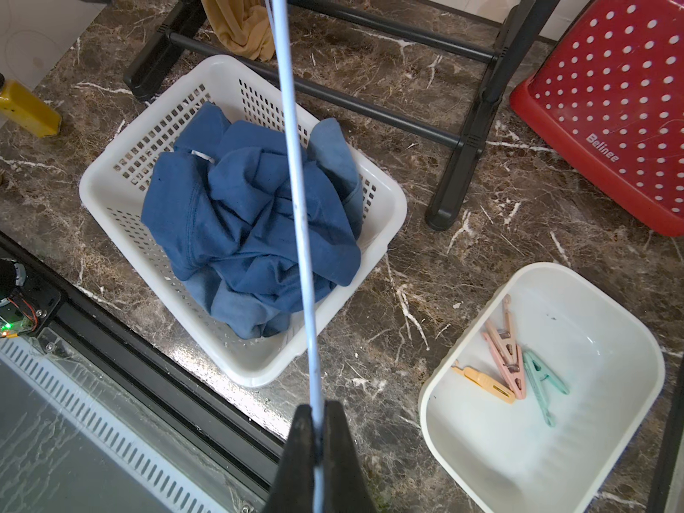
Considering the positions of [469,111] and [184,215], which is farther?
[469,111]

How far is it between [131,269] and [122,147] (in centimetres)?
16.9

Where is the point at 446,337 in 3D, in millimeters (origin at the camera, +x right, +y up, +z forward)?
(135, -98, 389)

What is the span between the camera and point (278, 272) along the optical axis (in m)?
0.265

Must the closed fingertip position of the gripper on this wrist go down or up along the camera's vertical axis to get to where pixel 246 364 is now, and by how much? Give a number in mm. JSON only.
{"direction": "down", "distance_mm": 55}

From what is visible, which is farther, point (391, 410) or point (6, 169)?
point (6, 169)

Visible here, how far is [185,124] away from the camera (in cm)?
39.6

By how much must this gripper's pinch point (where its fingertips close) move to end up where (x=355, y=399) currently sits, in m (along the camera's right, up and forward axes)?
(0.022, -0.121, 0.276)

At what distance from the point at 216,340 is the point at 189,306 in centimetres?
5.0

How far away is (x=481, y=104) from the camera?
43.5cm

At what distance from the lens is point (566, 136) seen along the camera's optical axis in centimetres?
42.1

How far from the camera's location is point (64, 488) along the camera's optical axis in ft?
1.118

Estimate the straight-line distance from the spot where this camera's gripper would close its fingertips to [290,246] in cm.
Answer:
18.8

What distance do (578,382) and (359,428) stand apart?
270 millimetres

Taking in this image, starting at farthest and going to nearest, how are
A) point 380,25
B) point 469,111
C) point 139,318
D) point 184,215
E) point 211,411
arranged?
point 380,25, point 469,111, point 139,318, point 211,411, point 184,215

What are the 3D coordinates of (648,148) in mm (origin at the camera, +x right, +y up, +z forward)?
(353, 117, 361)

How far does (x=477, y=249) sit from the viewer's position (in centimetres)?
41.8

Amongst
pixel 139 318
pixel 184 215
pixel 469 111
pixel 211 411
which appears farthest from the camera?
pixel 469 111

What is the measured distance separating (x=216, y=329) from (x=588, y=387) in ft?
1.434

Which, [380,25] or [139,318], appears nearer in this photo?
[139,318]

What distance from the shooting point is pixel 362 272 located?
301 millimetres

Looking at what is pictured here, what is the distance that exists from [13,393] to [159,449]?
0.235m

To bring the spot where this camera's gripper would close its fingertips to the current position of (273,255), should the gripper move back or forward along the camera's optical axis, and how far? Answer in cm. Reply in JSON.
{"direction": "forward", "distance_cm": 17.4}

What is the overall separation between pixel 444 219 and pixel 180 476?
1.511 ft

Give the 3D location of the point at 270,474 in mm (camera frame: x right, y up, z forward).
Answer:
(-90, -252, 350)

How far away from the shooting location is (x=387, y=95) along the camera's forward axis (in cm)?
48.8

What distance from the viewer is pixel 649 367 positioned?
32.3cm
